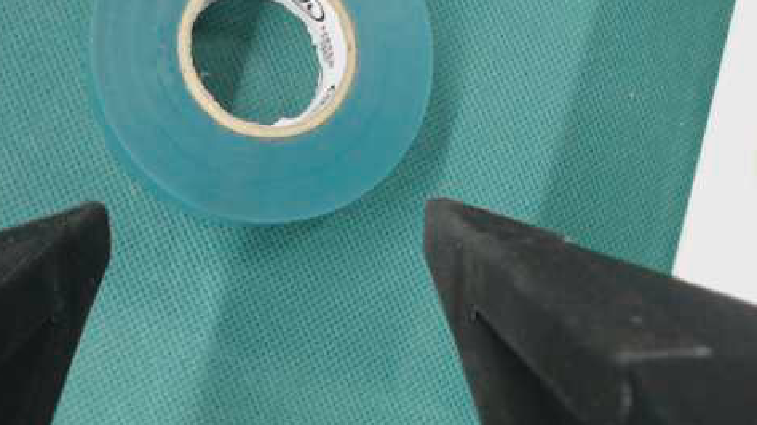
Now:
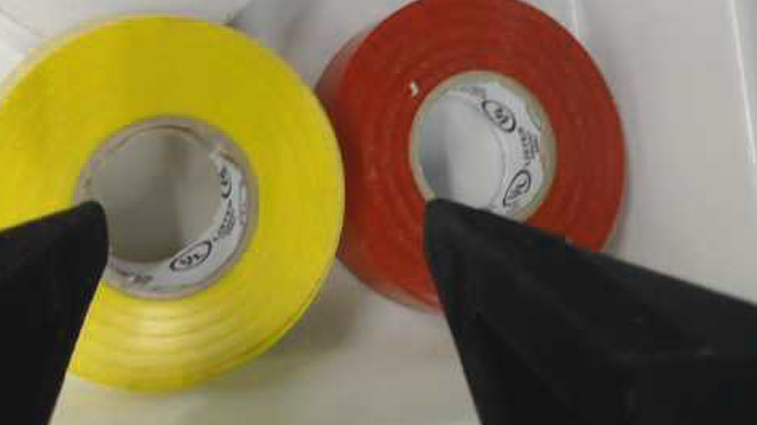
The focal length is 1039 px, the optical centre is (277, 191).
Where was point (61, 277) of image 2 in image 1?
on the gripper
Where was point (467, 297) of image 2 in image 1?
on the gripper
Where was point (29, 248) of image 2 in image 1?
on the gripper
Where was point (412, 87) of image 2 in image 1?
out of view
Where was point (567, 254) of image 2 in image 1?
on the gripper
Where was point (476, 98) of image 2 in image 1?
out of view
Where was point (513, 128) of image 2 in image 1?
out of view
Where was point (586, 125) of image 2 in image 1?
out of view
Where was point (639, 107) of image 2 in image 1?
out of view
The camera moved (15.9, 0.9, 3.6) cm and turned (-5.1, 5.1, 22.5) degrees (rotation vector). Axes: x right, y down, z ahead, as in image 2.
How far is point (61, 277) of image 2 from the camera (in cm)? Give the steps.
Same point in image 1: it moves with the camera, so can't triangulate
Depth by eye ≈ 13.6 cm
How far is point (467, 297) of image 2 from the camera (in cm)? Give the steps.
Same point in image 1: it moves with the camera, so can't triangulate
Depth by eye ≈ 13.8 cm
